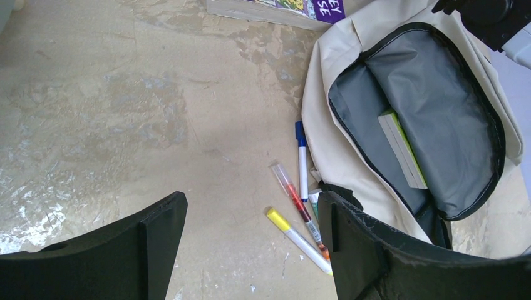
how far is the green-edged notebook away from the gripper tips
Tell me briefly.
Right now, the green-edged notebook is 328 millimeters from the gripper tips.

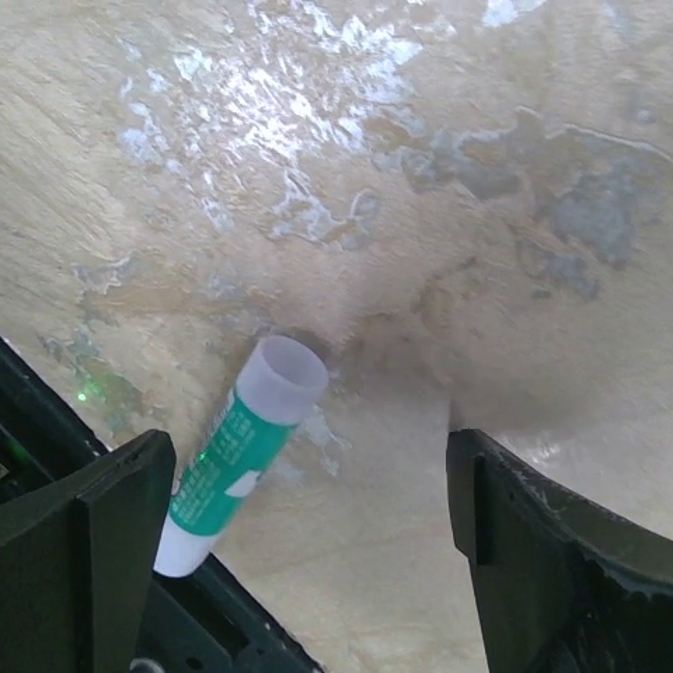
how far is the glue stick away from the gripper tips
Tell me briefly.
Right now, the glue stick is 20 millimeters from the gripper tips.

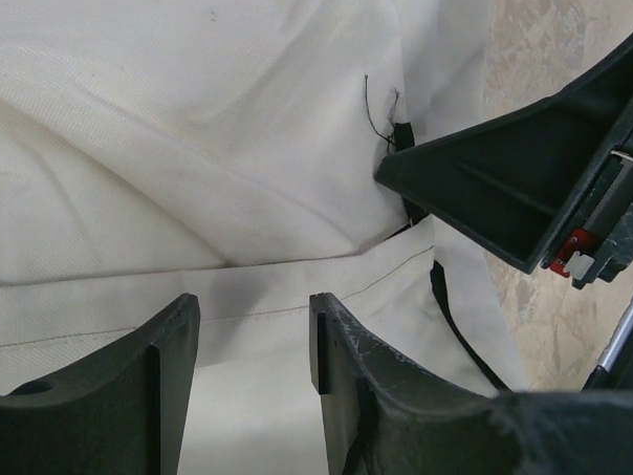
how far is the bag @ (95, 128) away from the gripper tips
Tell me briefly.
Right now, the bag @ (95, 128) is 78 millimeters from the gripper tips.

